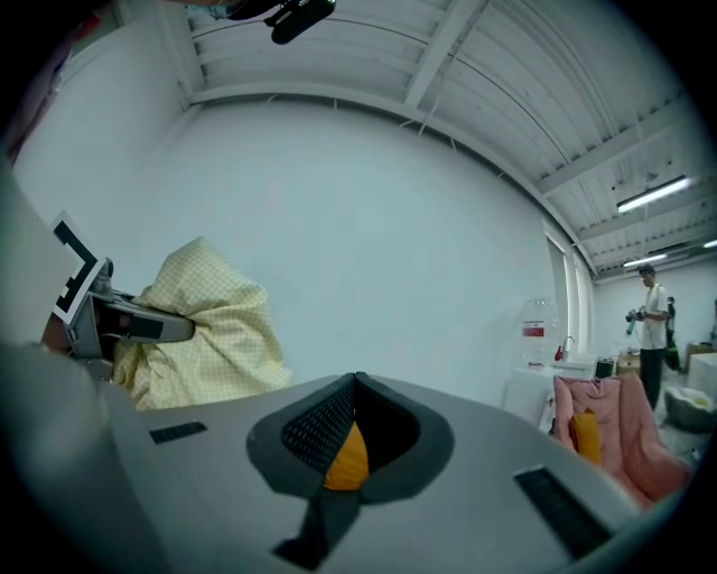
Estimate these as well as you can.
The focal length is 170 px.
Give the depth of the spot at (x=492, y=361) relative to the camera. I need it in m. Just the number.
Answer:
0.890
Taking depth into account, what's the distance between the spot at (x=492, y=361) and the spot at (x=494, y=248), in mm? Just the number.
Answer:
798
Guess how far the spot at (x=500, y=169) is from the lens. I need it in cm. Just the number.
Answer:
121.6
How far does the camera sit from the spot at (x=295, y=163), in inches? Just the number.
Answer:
31.6
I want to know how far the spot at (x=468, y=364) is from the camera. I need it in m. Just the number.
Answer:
0.843
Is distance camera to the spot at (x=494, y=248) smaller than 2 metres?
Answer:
yes
